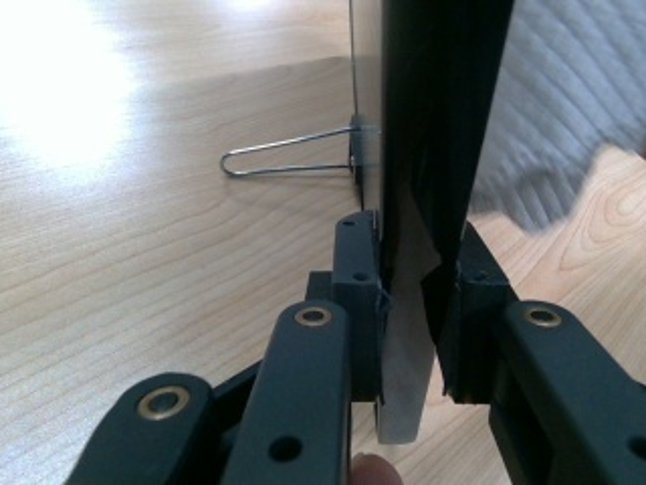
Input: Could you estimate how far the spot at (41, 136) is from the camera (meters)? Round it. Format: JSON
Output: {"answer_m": 0.22}
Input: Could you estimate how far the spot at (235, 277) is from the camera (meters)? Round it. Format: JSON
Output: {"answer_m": 0.19}
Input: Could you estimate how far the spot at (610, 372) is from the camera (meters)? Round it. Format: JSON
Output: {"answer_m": 0.06}
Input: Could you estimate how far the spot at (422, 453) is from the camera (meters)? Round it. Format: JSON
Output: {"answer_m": 0.16}
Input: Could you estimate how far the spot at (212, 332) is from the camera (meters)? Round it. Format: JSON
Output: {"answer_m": 0.17}
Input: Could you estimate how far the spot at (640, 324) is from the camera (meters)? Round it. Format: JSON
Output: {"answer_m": 0.23}
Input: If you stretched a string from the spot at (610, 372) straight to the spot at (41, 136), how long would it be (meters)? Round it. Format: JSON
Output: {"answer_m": 0.24}
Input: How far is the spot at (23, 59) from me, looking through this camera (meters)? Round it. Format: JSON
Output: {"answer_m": 0.25}
